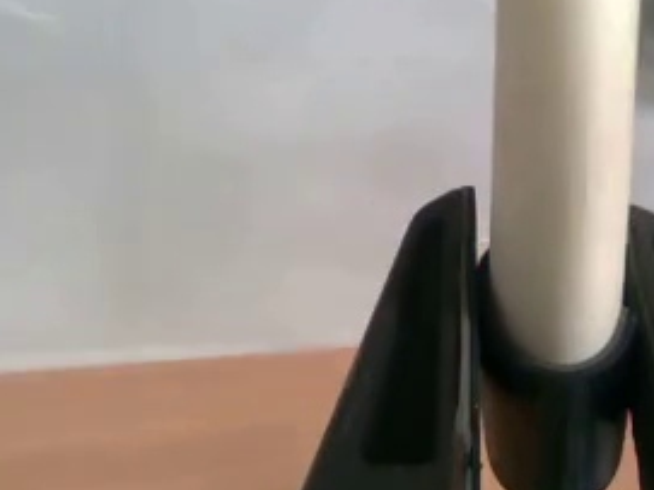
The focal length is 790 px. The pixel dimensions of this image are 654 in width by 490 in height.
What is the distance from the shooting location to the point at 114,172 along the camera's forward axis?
66.7cm

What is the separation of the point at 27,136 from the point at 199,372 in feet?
0.869

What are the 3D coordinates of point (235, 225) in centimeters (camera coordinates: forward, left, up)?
(72.6, 7.6, 1.6)

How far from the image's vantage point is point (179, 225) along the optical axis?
712 millimetres

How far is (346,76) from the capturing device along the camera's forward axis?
26.23 inches

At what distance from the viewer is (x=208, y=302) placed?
2.520 feet

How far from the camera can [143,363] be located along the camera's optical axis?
776mm

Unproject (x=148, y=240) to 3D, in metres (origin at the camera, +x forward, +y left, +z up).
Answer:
(0.712, 0.146, 0.003)

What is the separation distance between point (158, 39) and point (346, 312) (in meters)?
0.330

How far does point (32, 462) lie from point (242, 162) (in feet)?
0.932

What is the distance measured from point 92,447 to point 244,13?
364 mm

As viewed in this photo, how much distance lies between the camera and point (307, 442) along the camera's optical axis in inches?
28.41

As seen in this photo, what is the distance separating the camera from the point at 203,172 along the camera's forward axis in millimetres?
688

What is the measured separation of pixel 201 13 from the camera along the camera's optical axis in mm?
610

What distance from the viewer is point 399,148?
720 mm

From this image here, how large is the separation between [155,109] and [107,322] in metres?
0.214

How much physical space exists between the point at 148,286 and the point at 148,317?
0.123ft

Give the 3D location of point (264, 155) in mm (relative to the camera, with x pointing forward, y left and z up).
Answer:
(691, 49, 75)
